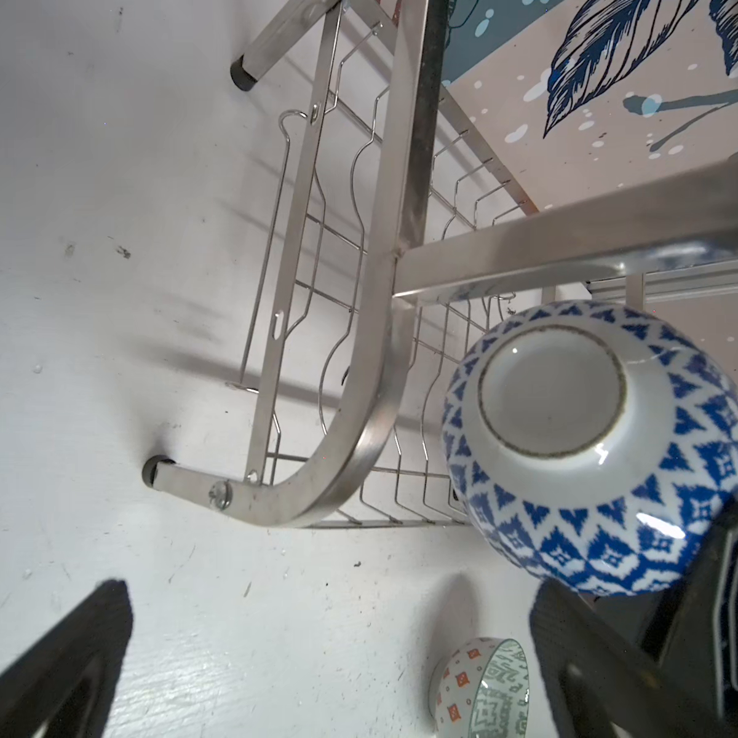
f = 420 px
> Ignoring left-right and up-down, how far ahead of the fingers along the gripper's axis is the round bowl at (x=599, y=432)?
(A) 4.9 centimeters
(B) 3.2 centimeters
(A) 4.9 centimeters
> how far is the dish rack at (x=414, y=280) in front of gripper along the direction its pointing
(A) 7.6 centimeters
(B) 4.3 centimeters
(B) 4.3 centimeters
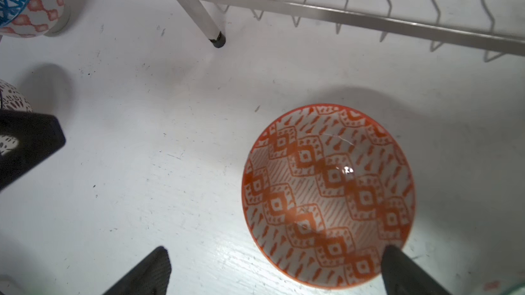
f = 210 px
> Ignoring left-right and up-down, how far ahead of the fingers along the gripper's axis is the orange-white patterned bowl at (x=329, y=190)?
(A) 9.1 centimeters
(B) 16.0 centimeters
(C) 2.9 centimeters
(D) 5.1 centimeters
(A) 9.1 centimeters
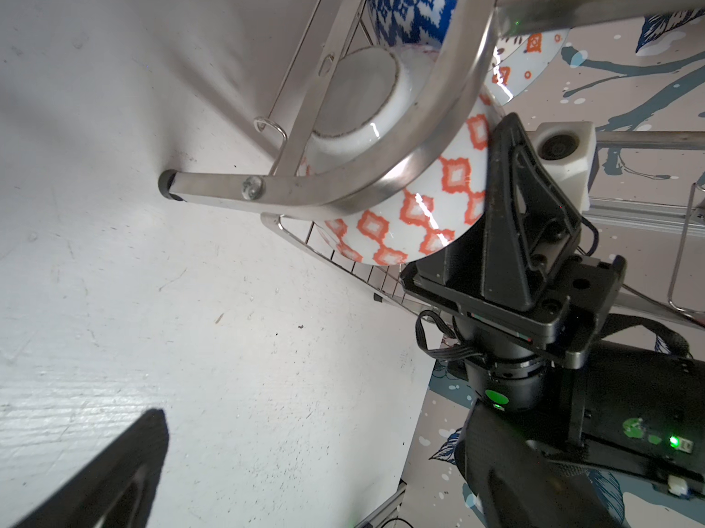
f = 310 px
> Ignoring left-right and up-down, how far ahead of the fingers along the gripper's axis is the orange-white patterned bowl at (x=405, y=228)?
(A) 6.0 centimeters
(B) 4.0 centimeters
(A) 6.0 centimeters
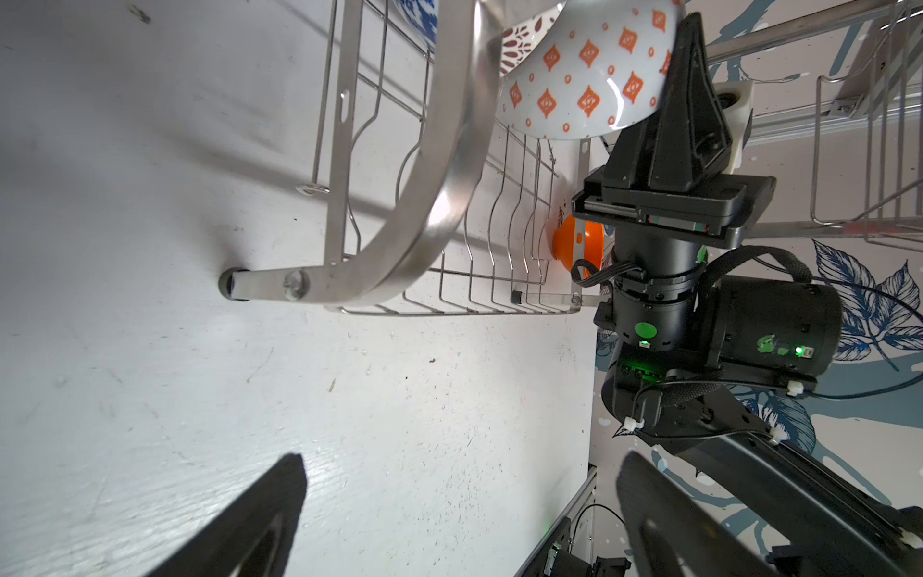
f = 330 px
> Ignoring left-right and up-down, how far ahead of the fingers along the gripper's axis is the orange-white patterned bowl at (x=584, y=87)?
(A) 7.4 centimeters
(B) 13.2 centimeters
(B) 13.2 centimeters
